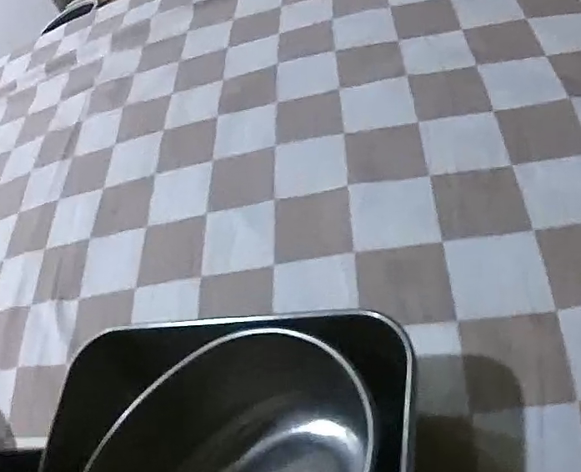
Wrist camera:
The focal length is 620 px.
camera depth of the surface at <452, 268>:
23.8 cm.
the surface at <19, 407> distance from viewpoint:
28.3 cm.
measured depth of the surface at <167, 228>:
31.6 cm.
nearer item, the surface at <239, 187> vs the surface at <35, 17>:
The surface at <239, 187>.
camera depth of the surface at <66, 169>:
39.4 cm.
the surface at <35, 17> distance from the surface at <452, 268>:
227.0 cm.
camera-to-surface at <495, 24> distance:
32.9 cm.
